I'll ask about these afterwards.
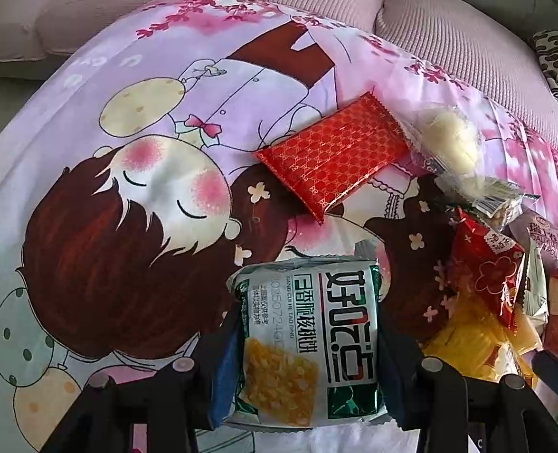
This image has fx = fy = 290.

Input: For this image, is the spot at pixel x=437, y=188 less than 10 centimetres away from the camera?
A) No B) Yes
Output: A
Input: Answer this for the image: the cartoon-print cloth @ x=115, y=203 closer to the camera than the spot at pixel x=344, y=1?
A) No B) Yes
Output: B
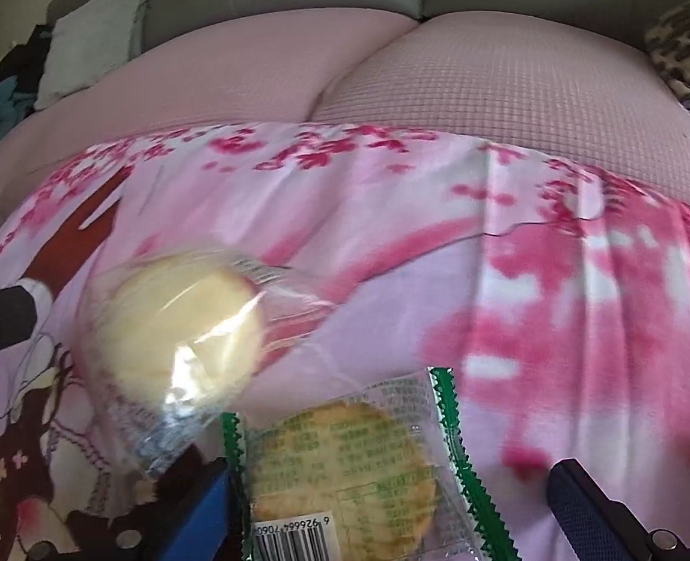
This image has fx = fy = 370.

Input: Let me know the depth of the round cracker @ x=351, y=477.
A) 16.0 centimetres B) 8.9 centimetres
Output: B
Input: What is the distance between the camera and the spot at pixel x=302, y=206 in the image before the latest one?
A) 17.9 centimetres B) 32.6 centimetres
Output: A
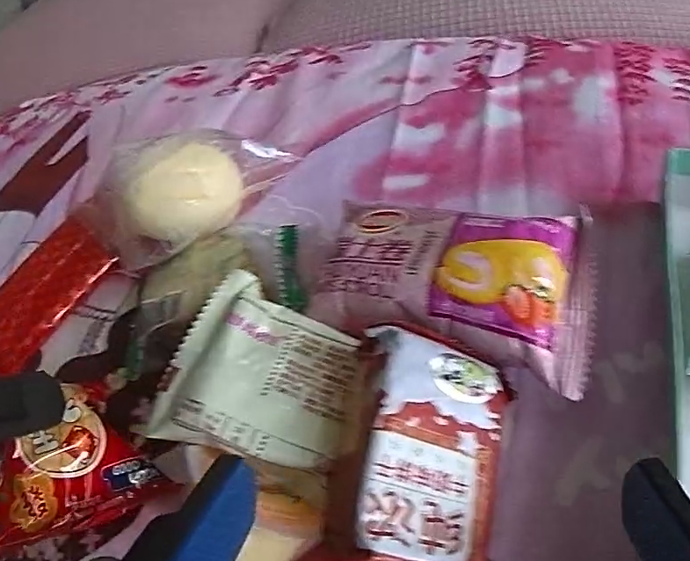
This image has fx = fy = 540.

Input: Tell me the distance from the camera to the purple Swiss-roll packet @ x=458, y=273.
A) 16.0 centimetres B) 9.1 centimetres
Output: A
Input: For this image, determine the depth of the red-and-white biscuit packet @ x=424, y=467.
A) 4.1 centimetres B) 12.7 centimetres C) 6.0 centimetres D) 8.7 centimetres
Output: B
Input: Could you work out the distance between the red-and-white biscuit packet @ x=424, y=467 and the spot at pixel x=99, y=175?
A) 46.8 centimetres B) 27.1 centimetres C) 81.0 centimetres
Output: B
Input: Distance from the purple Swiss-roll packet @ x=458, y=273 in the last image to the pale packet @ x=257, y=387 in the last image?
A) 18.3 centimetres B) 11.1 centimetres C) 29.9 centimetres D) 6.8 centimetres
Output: D
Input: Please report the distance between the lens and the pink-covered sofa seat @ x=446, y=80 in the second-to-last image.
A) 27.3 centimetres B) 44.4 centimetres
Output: A
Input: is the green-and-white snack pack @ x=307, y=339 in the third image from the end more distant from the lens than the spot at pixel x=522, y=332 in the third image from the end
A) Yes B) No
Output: B
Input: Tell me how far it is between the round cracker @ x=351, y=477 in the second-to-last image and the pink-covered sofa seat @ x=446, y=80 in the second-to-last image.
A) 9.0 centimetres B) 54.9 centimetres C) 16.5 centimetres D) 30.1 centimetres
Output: D
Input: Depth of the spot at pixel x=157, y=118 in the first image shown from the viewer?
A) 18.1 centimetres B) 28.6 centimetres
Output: A
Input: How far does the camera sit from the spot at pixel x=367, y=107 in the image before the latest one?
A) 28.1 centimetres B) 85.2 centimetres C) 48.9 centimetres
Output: A
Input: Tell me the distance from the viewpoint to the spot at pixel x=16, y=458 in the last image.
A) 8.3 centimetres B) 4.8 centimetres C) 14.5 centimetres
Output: C
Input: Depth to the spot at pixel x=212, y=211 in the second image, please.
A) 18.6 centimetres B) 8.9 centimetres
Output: A
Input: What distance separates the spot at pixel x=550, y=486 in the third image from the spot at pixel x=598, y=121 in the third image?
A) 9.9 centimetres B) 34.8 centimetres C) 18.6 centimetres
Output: C
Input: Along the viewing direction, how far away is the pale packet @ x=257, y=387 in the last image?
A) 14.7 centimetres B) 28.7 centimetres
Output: A
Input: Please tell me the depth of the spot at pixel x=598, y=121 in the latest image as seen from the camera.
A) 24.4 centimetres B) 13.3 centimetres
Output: A
